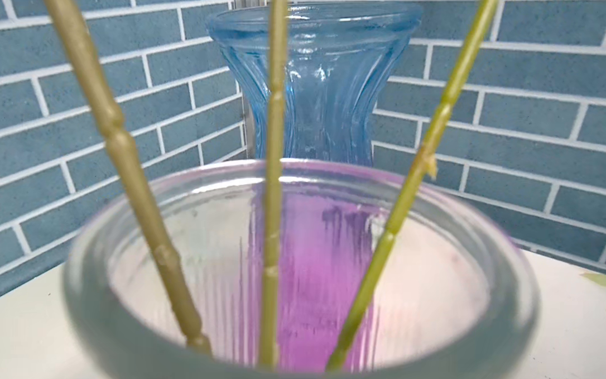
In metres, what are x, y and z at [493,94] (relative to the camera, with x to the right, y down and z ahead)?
(0.203, -0.093, 0.419)

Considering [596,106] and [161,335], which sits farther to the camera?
[596,106]

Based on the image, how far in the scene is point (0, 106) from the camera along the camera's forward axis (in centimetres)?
33.5

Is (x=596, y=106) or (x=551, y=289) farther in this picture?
(x=596, y=106)

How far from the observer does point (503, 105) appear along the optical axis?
418 millimetres

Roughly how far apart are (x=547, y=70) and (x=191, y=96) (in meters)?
0.409

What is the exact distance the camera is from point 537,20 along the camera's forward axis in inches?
14.79

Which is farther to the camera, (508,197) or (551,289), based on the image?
(508,197)

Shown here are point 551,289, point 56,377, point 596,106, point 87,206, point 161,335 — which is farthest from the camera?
point 87,206

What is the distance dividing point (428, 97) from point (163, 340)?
453 mm

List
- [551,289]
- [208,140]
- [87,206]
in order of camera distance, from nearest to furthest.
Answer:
[551,289], [87,206], [208,140]

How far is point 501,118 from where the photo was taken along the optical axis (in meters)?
0.423

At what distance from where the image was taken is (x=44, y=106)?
1.193 ft

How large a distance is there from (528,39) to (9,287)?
1.880 feet

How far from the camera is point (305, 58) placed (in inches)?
6.59

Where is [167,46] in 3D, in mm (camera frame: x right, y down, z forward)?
(-168, -162, 462)

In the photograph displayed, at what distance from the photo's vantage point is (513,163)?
0.435 metres

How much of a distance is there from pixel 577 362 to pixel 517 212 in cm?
20.0

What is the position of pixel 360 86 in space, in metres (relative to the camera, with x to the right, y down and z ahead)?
(0.026, -0.044, 0.180)

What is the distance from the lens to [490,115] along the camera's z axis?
429 mm

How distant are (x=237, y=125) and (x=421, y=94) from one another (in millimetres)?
278

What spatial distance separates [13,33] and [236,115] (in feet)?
0.987

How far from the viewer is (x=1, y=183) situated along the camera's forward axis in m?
0.348
